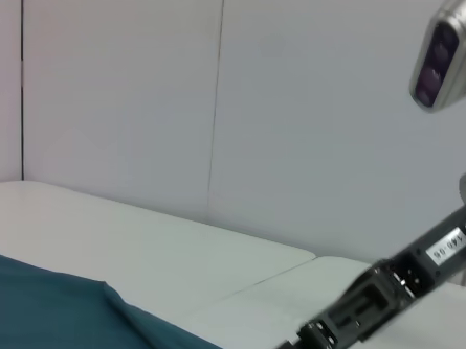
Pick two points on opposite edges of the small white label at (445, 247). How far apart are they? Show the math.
Actual size ≈ 2.6 cm
Endpoints: (432, 258), (464, 234)
Size in pixels = sqrt((464 - 432)^2 + (258 - 234)^2) = 40 px
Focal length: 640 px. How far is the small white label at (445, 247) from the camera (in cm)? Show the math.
Distance = focal length * actual size / size in pixels = 640 * 2.6 / 40 = 41.6 cm
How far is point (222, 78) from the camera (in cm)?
91.2
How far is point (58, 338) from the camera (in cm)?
52.1
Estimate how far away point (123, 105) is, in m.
1.010
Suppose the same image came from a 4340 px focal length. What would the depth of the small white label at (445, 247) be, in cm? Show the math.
Distance = focal length * actual size / size in pixels = 4340 * 2.6 / 40 = 282.1 cm
